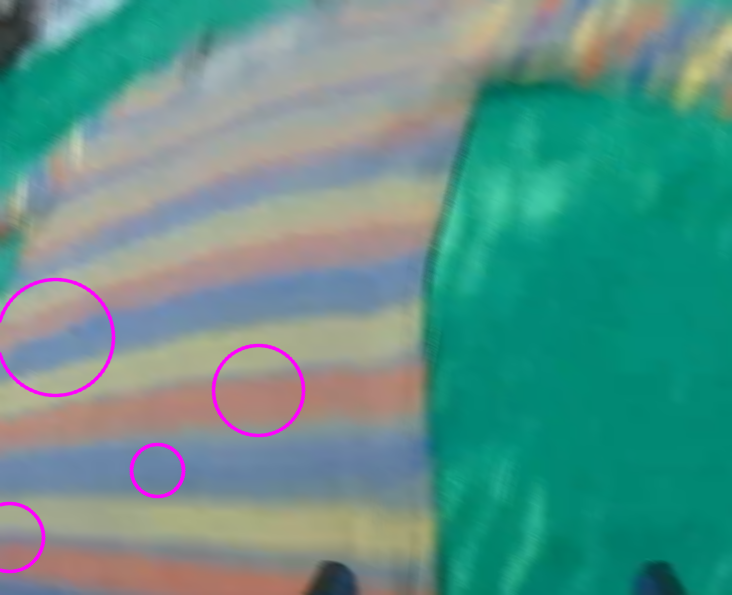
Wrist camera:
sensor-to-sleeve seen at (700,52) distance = 27.1cm
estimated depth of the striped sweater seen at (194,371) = 25.9cm
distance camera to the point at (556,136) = 26.7cm
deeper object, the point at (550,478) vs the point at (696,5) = The point at (696,5)
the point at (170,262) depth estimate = 31.4cm
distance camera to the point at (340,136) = 32.1cm
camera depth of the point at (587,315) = 20.5cm
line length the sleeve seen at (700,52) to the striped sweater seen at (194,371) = 32.8cm
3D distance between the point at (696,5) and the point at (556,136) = 17.8cm
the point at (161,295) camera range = 30.0cm
